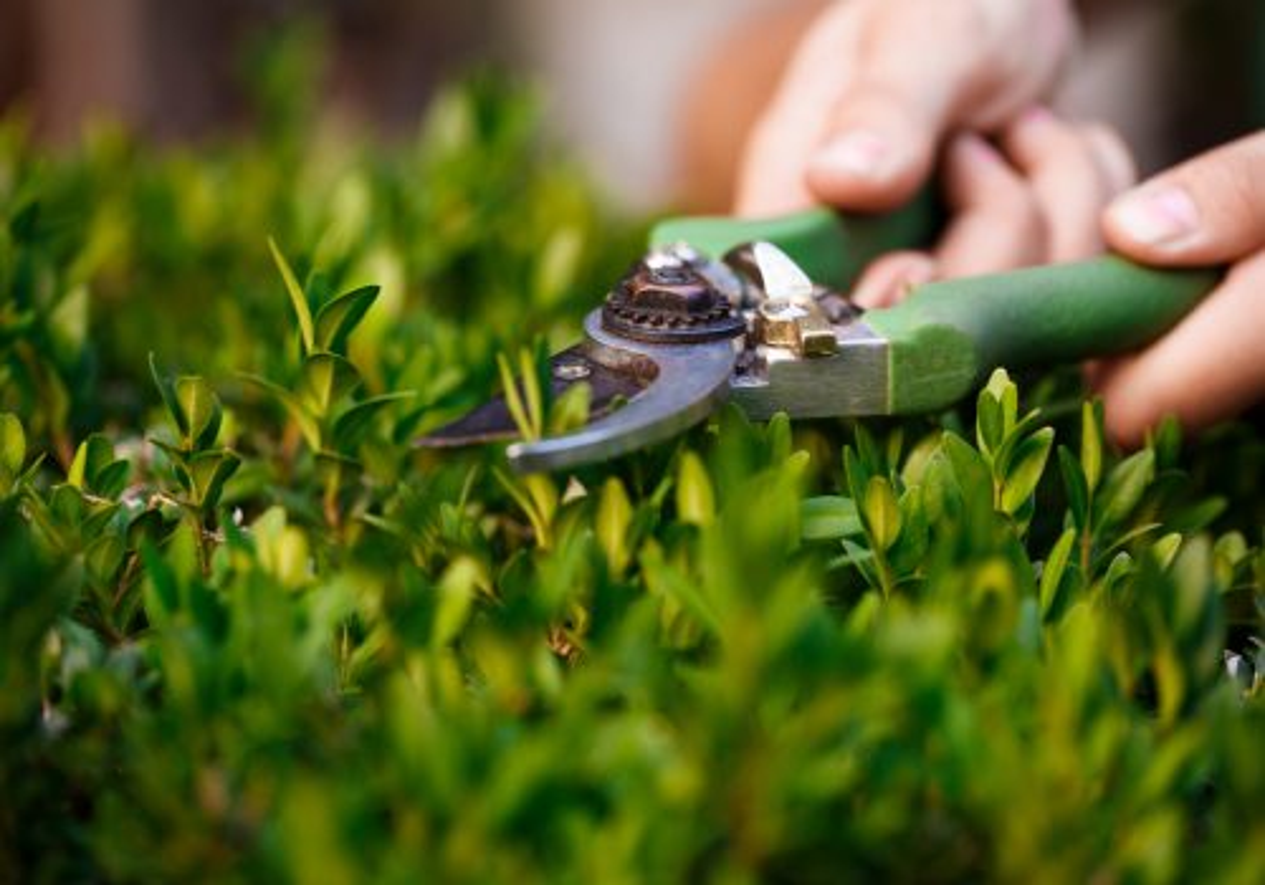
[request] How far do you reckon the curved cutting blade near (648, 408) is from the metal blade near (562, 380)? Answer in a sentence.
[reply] The distance is about 40 millimetres.
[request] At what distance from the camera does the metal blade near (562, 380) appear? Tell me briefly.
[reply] About 529 millimetres from the camera.
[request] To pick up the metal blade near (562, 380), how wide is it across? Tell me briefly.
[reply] Approximately 16 millimetres.
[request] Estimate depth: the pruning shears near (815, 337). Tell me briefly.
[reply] Roughly 538 millimetres from the viewpoint.
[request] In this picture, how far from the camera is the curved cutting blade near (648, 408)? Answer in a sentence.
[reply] The depth is 494 millimetres.
